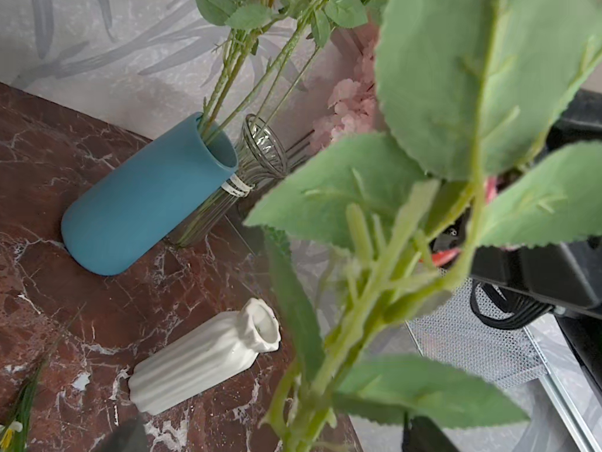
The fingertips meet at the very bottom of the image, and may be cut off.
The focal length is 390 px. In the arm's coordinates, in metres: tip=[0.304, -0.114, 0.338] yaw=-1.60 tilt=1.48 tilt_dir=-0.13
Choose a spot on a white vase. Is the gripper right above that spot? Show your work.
White vase: at (221, 346)
Where the gripper would land: (276, 437)
Offset right in the image ~ 0.136 m (measured in the arm's xy plane; from this camera angle, the point appears left of the landing spot)
Offset up in the image ~ 0.200 m
Image right, in the arm's axes = (cos(yaw), sin(yaw)) = (cos(-1.60), sin(-1.60)) = (-0.029, -1.000)
Image up, in the arm's axes = (-sin(yaw), cos(yaw)) = (1.000, -0.029)
Move = offset right * image right + offset up * image up = 0.136 * (-0.029, -1.000) + 0.200 * (1.000, -0.029) = (0.196, -0.142) m
New position = tip + move = (0.304, -0.114) + (0.196, -0.142) = (0.500, -0.256) m
Length of the move = sqrt(0.196**2 + (-0.142)**2) = 0.242 m
Lined up (within 0.02 m)? 0.242 >= 0.02, so no
